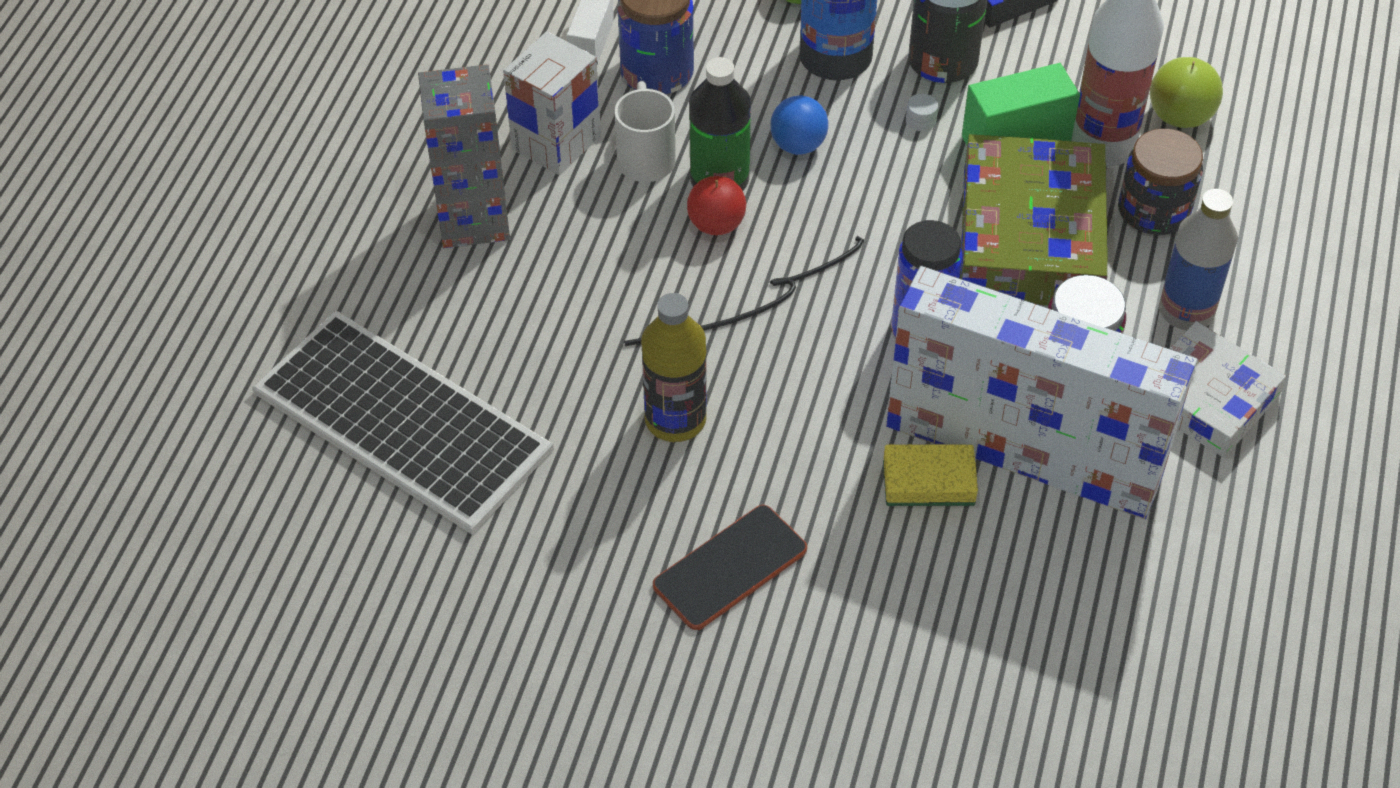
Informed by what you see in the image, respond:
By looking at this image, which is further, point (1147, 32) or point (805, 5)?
point (805, 5)

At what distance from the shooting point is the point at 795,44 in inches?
99.90

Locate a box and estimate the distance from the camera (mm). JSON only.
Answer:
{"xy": [552, 102], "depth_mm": 2317}

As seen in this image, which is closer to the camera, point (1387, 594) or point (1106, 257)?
point (1387, 594)

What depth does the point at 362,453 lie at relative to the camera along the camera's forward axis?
215.9cm

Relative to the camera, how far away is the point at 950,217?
2.368 m

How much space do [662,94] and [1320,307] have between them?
0.760m

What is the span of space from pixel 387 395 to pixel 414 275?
17.9 centimetres

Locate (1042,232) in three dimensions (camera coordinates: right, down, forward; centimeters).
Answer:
(37.0, -17.4, 227.8)

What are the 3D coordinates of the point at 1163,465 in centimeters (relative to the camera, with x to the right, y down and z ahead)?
(45.7, 7.0, 208.0)

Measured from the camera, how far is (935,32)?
95.67 inches

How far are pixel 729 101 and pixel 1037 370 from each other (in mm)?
491

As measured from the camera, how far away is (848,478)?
2155 millimetres

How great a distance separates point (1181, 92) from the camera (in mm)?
2395

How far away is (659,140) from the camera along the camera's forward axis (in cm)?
235.6

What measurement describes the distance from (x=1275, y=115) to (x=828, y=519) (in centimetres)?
78.2

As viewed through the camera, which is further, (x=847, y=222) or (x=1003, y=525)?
(x=847, y=222)

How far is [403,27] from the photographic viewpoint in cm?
255.9
